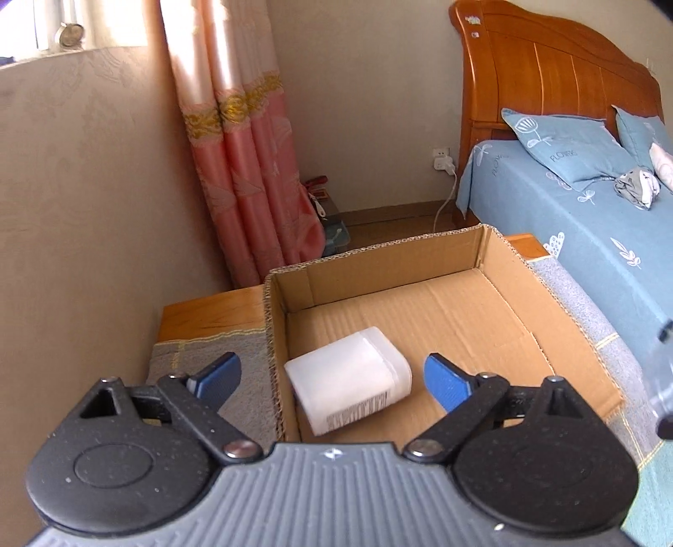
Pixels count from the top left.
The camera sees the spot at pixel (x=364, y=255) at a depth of 12 inches.
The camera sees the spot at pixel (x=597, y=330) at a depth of 11 inches.
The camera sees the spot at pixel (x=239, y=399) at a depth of 11 inches.
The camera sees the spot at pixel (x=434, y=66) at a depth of 39 inches.
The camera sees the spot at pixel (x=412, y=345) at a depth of 12 inches.
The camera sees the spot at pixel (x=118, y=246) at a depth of 12 inches.
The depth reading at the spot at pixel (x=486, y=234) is 13 inches.
